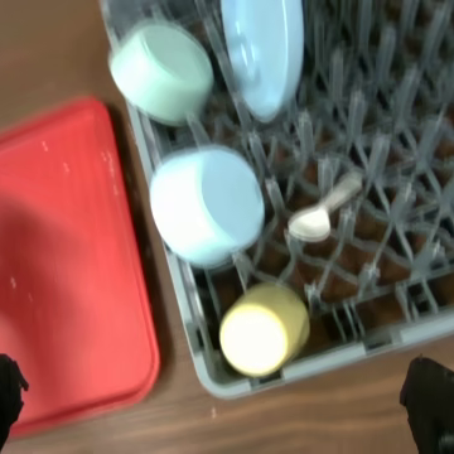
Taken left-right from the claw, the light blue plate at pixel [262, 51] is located 55 mm to the right.
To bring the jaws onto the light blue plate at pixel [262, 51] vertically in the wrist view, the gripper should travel 60 mm up.
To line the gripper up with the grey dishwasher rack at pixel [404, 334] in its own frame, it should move 156 mm to the right and 146 mm down.
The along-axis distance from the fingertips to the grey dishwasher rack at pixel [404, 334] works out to 193 mm.
